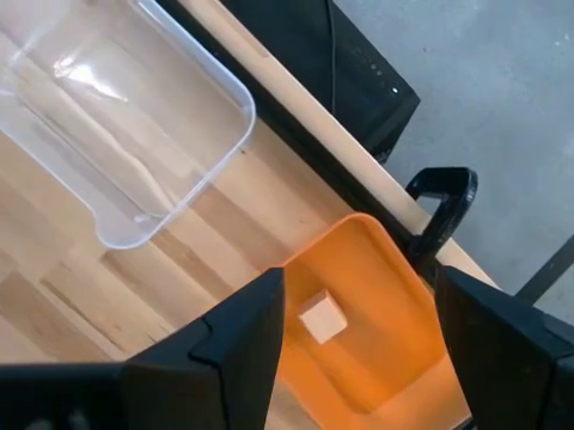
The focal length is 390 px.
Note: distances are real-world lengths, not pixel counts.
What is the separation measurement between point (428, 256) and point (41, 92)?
1.145 ft

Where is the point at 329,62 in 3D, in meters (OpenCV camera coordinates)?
(0.077, -0.272, 0.685)

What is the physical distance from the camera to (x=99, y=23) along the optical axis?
33.3 centimetres

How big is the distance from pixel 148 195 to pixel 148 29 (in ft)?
0.454

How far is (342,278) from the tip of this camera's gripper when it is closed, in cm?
24.6

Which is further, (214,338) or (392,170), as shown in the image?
(392,170)

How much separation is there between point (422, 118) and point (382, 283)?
0.952 meters

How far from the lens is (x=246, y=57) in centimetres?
33.3

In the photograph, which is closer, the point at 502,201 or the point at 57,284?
the point at 57,284

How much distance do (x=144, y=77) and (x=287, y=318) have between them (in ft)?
0.794

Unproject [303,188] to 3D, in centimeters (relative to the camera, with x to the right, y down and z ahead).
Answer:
(1.5, -2.4, 34.3)

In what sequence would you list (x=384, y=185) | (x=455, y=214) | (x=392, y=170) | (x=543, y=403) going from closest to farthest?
(x=543, y=403) → (x=455, y=214) → (x=384, y=185) → (x=392, y=170)

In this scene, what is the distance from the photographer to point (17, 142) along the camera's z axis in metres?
0.342

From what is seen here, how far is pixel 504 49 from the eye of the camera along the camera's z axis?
3.742 feet

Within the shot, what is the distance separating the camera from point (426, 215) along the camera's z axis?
33.7 centimetres

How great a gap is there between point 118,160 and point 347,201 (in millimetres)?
198

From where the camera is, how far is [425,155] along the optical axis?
117.2 cm

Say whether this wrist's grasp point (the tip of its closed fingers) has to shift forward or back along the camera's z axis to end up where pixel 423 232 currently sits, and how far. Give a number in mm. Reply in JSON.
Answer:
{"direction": "forward", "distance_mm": 216}

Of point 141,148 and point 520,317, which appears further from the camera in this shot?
point 141,148

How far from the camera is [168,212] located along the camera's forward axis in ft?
1.135

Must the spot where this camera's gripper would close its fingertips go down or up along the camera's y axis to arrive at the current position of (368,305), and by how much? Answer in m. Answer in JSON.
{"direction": "down", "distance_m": 0.064}

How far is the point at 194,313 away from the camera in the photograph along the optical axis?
0.353 m

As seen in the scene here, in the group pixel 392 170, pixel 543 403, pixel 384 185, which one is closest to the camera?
pixel 543 403

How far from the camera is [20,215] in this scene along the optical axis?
13.65 inches

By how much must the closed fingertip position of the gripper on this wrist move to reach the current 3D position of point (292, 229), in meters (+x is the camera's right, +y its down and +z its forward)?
(-0.016, -0.005, 0.239)

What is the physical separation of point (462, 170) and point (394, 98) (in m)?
0.409

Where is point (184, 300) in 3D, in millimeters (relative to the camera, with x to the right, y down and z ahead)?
(-89, 75, 352)
